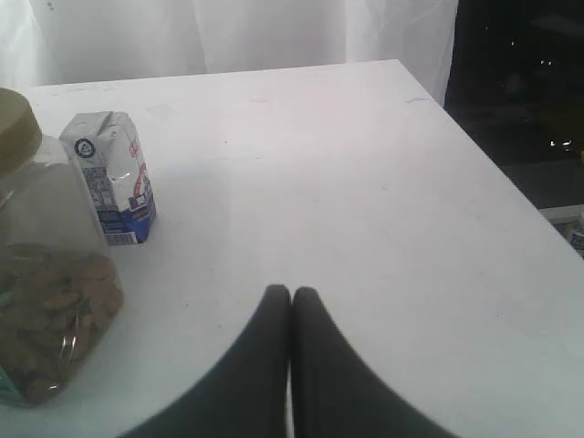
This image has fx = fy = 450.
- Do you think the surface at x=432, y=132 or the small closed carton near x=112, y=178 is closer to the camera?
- Of the surface at x=432, y=132 and the small closed carton near x=112, y=178, the shallower in depth is the small closed carton near x=112, y=178.
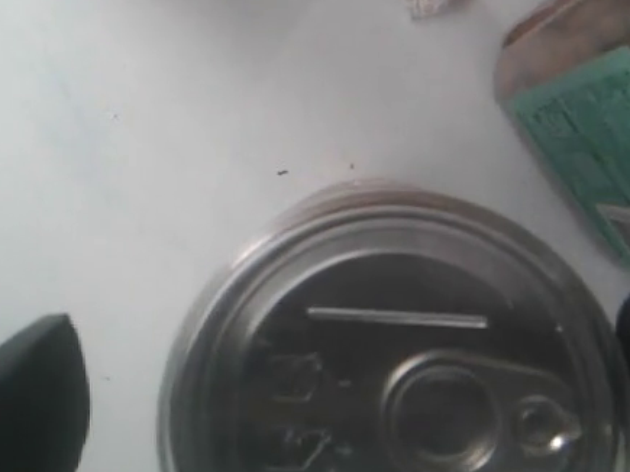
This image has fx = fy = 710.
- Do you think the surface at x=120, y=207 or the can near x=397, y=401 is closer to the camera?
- Of the surface at x=120, y=207 and the can near x=397, y=401, the shallower in depth is the can near x=397, y=401.
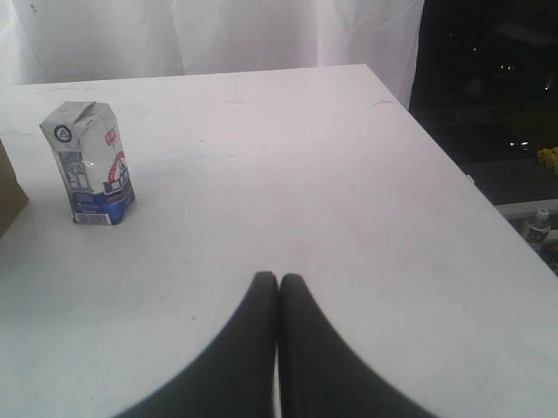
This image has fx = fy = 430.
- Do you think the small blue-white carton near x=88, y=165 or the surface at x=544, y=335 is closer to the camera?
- Of the small blue-white carton near x=88, y=165 and the surface at x=544, y=335, the shallower in depth is the surface at x=544, y=335.
